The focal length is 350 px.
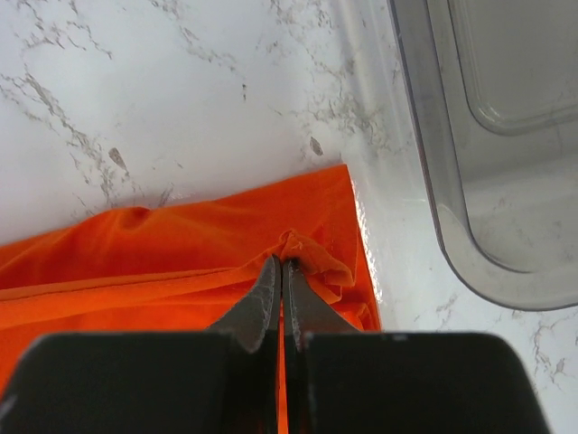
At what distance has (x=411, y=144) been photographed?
0.217 m

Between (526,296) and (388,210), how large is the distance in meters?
0.097

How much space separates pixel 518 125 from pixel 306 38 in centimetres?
13.7

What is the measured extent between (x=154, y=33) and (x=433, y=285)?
23.7 cm

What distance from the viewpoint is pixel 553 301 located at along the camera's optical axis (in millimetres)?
140

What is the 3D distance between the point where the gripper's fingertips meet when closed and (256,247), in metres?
0.067

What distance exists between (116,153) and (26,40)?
84 millimetres

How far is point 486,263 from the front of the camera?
0.143 m

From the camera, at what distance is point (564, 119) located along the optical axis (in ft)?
0.685

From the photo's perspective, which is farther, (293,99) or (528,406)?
(293,99)

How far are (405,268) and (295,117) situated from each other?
0.121m

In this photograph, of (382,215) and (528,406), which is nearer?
(528,406)

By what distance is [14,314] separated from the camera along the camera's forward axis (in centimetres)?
21.7

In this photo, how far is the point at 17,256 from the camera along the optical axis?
0.229 m

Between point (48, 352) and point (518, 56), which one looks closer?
point (48, 352)

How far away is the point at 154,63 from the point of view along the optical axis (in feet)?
0.701

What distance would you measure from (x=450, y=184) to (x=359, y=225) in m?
0.096

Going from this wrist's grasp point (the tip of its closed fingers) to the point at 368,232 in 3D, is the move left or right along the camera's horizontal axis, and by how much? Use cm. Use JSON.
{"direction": "right", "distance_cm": 5.4}

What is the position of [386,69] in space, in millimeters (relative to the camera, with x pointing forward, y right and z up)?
(208, 59, 88)

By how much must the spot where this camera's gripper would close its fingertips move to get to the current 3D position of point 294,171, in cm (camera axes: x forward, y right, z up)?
(7.4, 0.7, 5.0)

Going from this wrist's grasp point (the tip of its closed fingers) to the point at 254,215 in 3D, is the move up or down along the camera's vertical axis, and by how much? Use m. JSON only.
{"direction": "up", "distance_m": 0.022}

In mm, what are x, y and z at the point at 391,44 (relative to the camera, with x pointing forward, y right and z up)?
(205, 61, 101)

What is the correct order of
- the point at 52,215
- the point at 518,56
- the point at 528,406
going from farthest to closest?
the point at 52,215, the point at 518,56, the point at 528,406

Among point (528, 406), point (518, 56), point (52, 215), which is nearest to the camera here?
point (528, 406)

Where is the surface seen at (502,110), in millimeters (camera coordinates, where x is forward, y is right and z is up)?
(209, 129, 64)

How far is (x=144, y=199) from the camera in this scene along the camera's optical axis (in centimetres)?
23.2

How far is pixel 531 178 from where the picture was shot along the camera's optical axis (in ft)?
0.713
